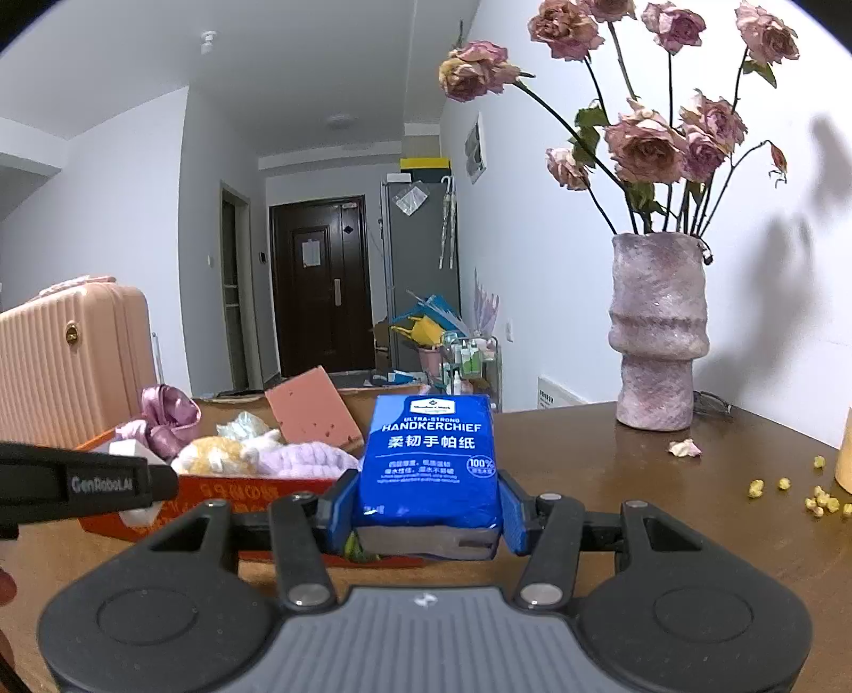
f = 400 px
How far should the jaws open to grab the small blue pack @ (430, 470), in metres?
0.047 m

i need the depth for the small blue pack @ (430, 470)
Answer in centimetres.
13.3 cm

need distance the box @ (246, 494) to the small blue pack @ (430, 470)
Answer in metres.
0.152 m

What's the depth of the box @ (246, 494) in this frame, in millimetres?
225 mm

